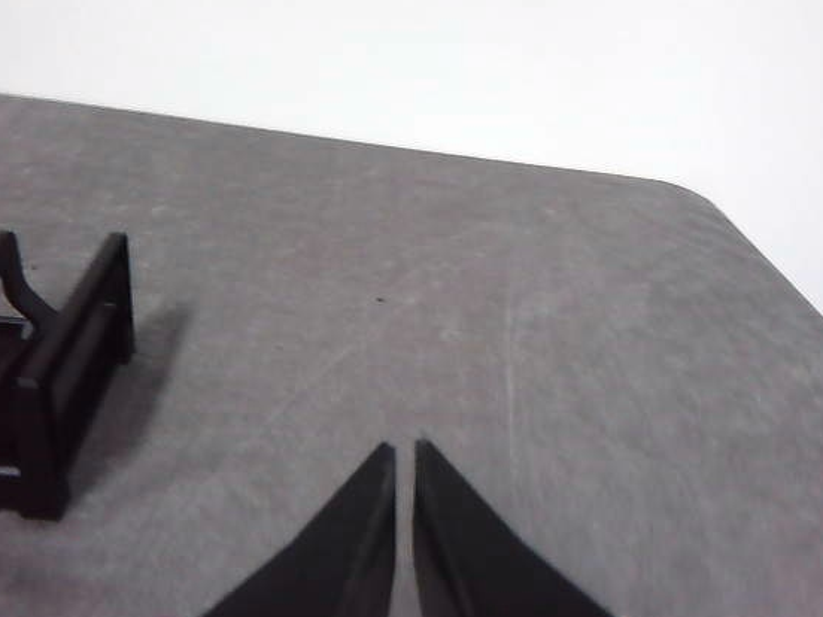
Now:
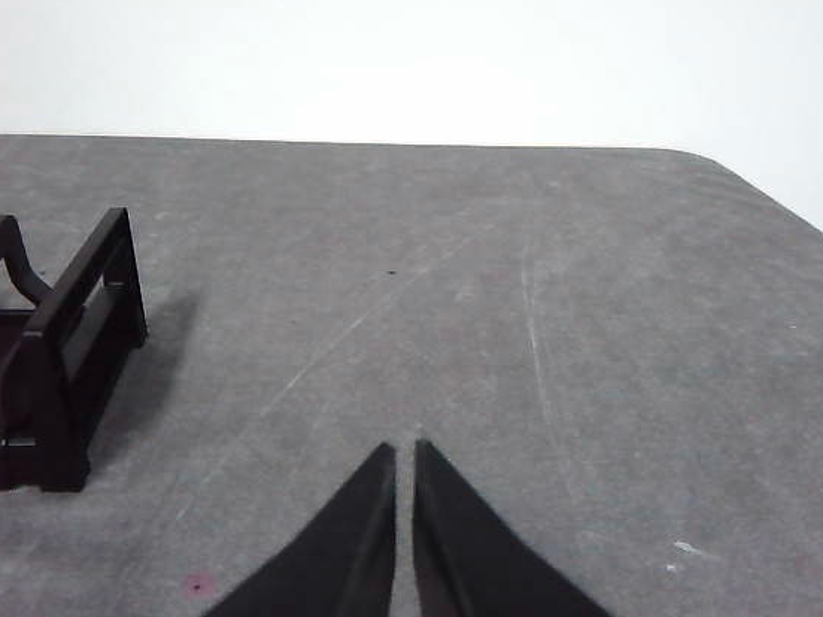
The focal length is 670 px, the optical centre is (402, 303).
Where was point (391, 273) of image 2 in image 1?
[380, 300]
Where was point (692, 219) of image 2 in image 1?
[678, 266]
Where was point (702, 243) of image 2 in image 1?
[685, 295]
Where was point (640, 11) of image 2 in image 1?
[655, 45]
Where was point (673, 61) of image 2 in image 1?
[681, 98]
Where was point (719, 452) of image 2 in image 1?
[671, 530]
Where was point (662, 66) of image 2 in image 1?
[670, 101]
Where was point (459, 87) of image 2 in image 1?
[468, 99]
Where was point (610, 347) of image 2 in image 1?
[582, 405]
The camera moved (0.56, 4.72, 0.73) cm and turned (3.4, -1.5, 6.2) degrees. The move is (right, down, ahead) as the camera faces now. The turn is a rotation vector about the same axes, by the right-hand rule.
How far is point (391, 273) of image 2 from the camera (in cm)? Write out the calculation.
Match in image 1: (380, 300)
Lens distortion: small
Without the rotation = (380, 300) rotated by (-3.4, 1.5, -6.2) degrees = (399, 341)
Shift in y = 341 - 273 = 68 px
Pixels from centre = 341 - 303 = 38 px
Depth = (focal length * move down - pixels from centre * move ahead) / shift = (670 * 4.72 - 38 * 0.73) / 68 = (3162.4 - 27.74) / 68 = 3134.66 / 68 = 46.1 cm
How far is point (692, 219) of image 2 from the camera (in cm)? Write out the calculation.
Match in image 1: (678, 266)
Lens distortion: small
Without the rotation = (678, 266) rotated by (-3.4, 1.5, -6.2) degrees = (694, 275)
Shift in y = 275 - 219 = 56 px
Pixels from centre = 275 - 303 = -28 px
Depth = (focal length * move down - pixels from centre * move ahead) / shift = (670 * 4.72 - (-28) * 0.73) / 56 = (3162.4 - (-20.44)) / 56 = 3182.84 / 56 = 56.8 cm
